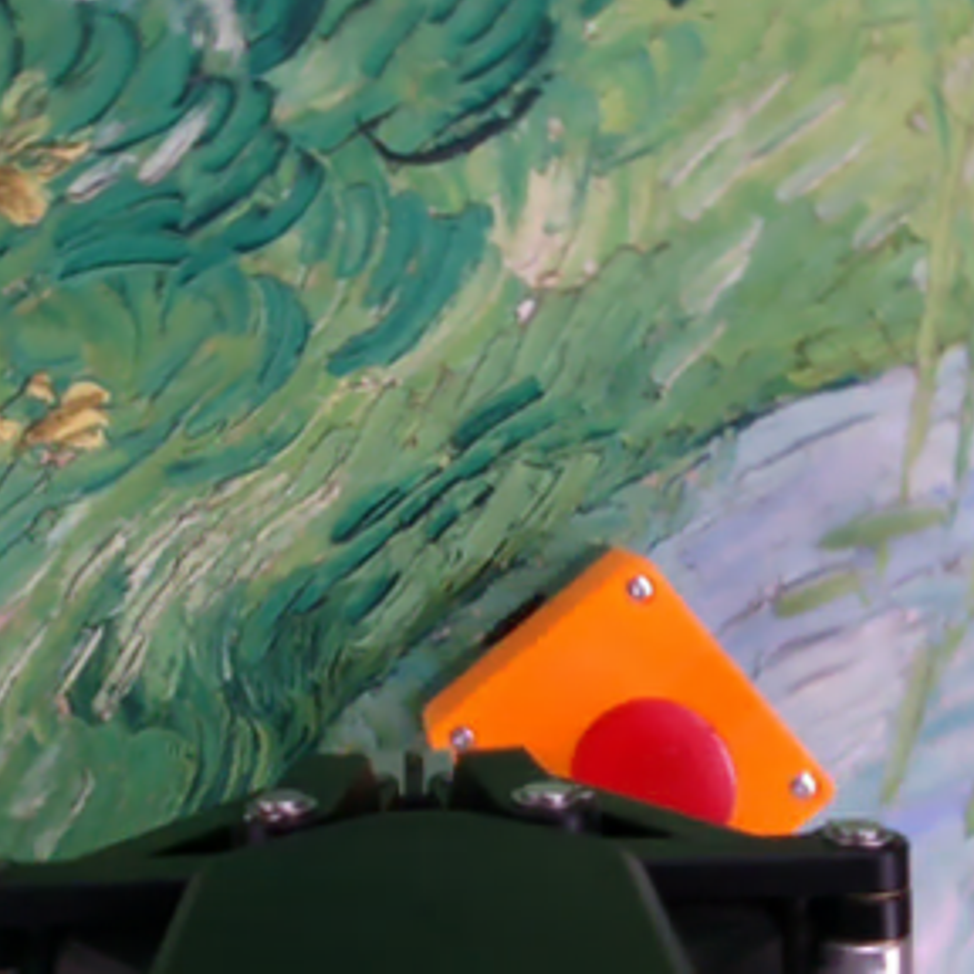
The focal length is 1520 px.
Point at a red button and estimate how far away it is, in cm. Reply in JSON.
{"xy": [651, 755], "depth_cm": 35.8}
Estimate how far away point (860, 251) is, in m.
0.455
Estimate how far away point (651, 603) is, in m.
0.386
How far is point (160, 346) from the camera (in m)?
0.443
